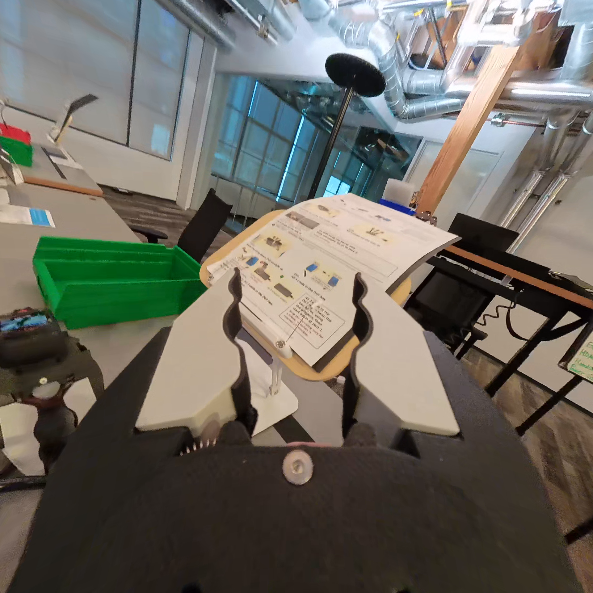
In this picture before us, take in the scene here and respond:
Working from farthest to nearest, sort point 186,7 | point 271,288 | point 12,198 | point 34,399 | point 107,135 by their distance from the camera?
point 107,135 → point 186,7 → point 12,198 → point 271,288 → point 34,399

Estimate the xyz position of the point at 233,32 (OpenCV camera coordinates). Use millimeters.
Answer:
(-974, -4096, 3857)

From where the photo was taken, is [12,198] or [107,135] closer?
[12,198]

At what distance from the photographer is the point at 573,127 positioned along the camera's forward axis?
2.469 m

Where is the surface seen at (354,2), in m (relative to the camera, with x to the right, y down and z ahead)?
(0.538, -2.713, 2.299)

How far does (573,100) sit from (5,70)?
19.753 ft

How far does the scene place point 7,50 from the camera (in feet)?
9.996

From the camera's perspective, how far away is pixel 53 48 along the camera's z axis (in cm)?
327.2

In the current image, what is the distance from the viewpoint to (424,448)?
57 millimetres

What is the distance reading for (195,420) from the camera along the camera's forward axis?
6.2 centimetres

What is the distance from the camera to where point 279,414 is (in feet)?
1.472

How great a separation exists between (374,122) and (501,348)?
384.1 cm

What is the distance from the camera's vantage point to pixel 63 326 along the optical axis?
1.490 ft

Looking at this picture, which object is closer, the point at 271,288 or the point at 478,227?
the point at 271,288

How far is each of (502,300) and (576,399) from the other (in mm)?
1452

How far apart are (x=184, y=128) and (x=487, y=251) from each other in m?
5.467

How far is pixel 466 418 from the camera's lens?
0.063 m

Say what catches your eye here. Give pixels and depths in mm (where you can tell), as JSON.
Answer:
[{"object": "green bin", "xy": [112, 282]}, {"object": "stand", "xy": [276, 378], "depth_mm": 433}]
